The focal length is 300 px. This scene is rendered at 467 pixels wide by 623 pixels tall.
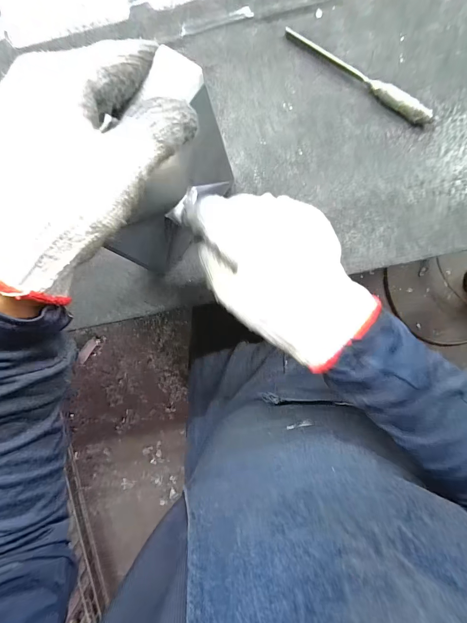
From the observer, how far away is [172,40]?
12.44 inches

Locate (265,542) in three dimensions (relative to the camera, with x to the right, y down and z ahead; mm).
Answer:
(19, 140, 183)

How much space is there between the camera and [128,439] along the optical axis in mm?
1080

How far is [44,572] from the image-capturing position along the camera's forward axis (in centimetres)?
20.1

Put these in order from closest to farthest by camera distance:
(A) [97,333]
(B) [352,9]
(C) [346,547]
1. (C) [346,547]
2. (B) [352,9]
3. (A) [97,333]

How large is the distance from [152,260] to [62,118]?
12.4 cm

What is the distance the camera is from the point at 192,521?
0.788 feet

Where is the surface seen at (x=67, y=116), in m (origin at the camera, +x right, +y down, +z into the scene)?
(-0.087, -0.102, 0.158)

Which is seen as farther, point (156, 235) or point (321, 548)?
point (156, 235)

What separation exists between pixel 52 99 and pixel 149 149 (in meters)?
0.051

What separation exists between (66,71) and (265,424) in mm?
317

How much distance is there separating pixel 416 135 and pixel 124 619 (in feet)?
1.563

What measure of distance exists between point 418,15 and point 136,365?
104.7 centimetres

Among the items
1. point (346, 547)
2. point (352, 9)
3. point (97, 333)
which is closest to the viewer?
point (346, 547)

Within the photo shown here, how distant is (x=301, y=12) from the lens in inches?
12.51

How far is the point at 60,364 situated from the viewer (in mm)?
204

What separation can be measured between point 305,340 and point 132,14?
379 mm

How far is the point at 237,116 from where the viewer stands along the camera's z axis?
0.320 metres

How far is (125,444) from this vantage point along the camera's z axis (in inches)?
42.55

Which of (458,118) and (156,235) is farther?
(458,118)

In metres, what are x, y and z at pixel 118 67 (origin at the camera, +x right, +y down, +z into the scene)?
(-0.065, -0.138, 0.170)

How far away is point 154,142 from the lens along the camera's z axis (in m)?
0.173

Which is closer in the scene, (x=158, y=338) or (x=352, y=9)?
(x=352, y=9)
